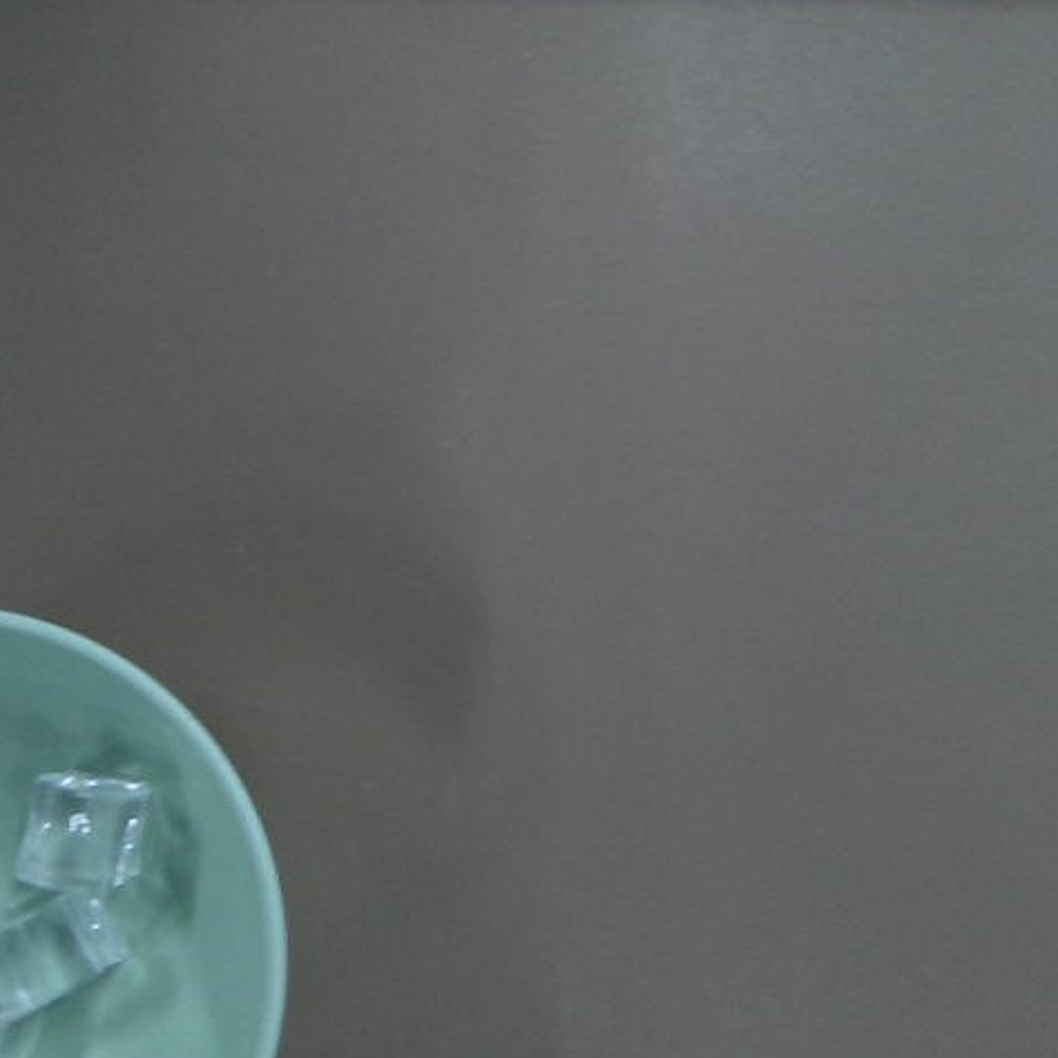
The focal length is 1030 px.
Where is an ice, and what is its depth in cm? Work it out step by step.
Location: (85, 815)
Edge pixels: (74, 890), (91, 775)
Apparent size = sqrt((91 - 74)^2 + (890 - 775)^2) = 116 px
Real size: about 2.7 cm
Distance = focal length * real size / apparent size = 1030 * 2.7 / 116 = 24.0 cm
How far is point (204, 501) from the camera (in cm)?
26.0
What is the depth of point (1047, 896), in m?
0.254
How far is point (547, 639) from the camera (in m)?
0.258
